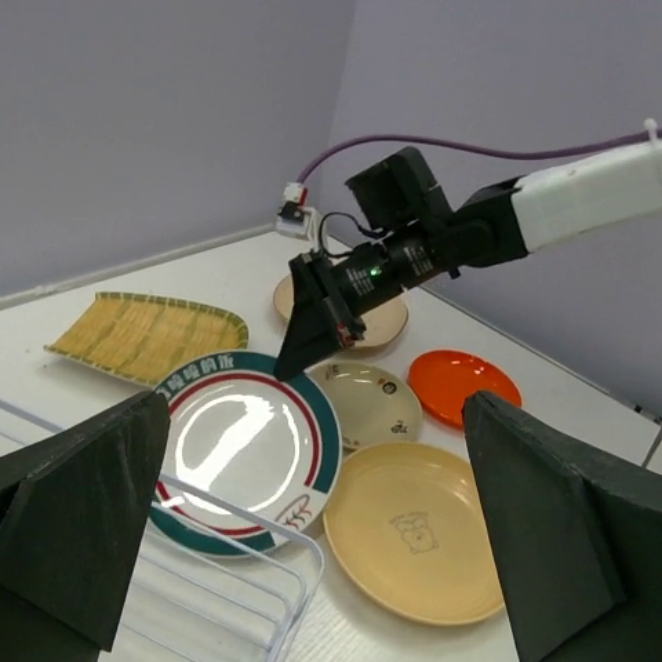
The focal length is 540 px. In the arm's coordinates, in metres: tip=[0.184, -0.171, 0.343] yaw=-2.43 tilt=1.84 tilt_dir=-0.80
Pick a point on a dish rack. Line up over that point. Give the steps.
Dish rack: pixel (196, 607)
Spot straight below the gripper: below the picture
Error right in the picture ~ -0.046 m
Error up in the picture ~ 0.114 m
Picture right, in the arm's axes = (cos(yaw), sin(yaw)) = (cos(-2.43), sin(-2.43)) = (-0.757, -0.653)
Picture up, in the arm's axes = (-sin(yaw), cos(yaw)) = (0.653, -0.757)
Move = error right * picture right + error up * picture up = -0.046 * (-0.757, -0.653) + 0.114 * (0.653, -0.757) = (0.109, -0.056) m
New position = tip + move = (0.184, -0.171) + (0.109, -0.056) = (0.293, -0.227) m
Length of the move = sqrt(0.109**2 + (-0.056)**2) = 0.123 m
Lined up to begin with (within 0.02 m)? 0.123 >= 0.02, so no
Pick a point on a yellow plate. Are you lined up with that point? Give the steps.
Yellow plate: pixel (404, 523)
Spot straight below the gripper: below the picture
Error right in the picture ~ 0.134 m
Error up in the picture ~ 0.214 m
Picture right, in the arm's axes = (cos(yaw), sin(yaw)) = (cos(-2.43), sin(-2.43)) = (-0.757, -0.653)
Picture up, in the arm's axes = (-sin(yaw), cos(yaw)) = (0.653, -0.757)
Move = error right * picture right + error up * picture up = 0.134 * (-0.757, -0.653) + 0.214 * (0.653, -0.757) = (0.038, -0.249) m
New position = tip + move = (0.184, -0.171) + (0.038, -0.249) = (0.222, -0.420) m
Length of the move = sqrt(0.038**2 + (-0.249)**2) = 0.252 m
Lined up (within 0.02 m)? 0.252 >= 0.02, so no
